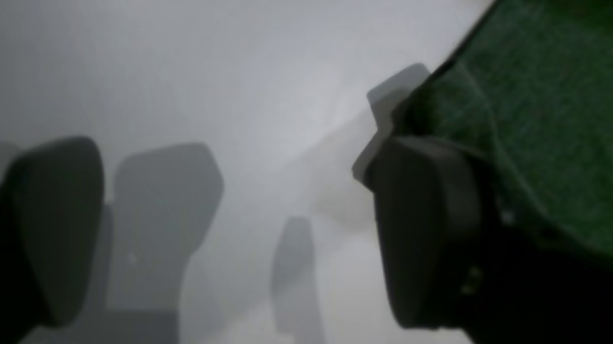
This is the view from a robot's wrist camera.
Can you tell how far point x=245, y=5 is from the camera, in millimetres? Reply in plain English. From where the picture was taken, point x=245, y=5 is about 183 mm away.
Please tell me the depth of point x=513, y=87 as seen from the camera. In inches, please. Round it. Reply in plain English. From where the picture was taken, point x=513, y=87 is about 9 in away.
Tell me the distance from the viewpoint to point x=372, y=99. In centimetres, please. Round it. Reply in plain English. The depth of point x=372, y=99 is 20 cm.
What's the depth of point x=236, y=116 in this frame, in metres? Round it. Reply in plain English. The distance from the camera to point x=236, y=116 is 0.18 m.
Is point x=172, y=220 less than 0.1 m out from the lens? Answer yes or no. no
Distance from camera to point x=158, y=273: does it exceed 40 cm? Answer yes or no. no
